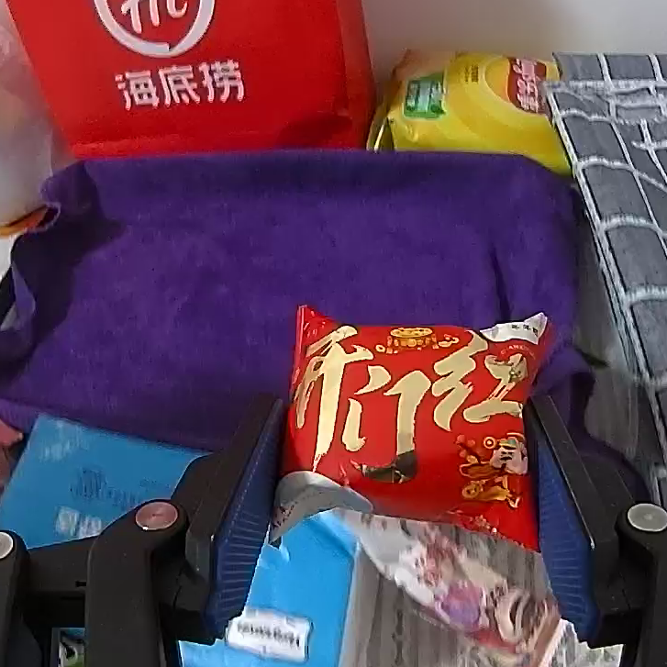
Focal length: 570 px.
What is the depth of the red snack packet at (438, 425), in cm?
10.6
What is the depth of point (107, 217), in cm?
37.3
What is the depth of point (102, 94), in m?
0.337
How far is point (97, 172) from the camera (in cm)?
37.0
